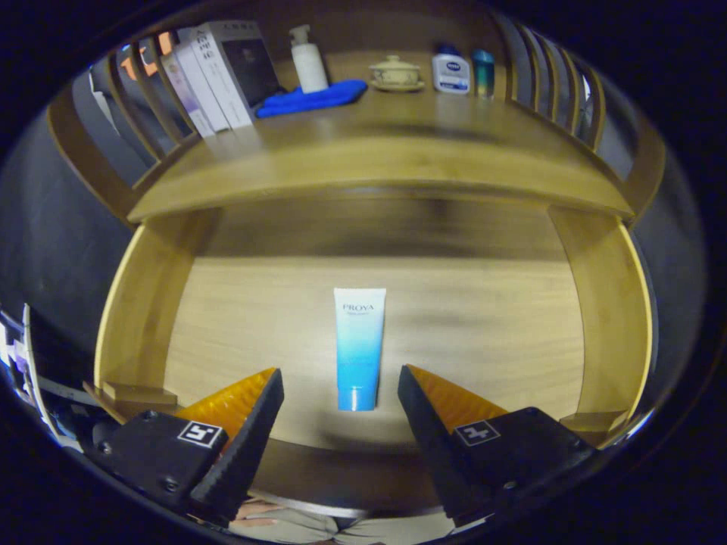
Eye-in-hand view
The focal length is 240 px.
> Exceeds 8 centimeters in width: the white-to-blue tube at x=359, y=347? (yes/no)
No.
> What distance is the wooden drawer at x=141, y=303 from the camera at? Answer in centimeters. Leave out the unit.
19
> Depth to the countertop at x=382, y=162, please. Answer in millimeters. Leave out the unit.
147
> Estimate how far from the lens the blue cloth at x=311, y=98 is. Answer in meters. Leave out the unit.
0.24
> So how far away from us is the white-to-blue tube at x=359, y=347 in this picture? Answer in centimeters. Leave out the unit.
19
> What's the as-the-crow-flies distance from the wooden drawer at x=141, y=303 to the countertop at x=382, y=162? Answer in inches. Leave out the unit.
11
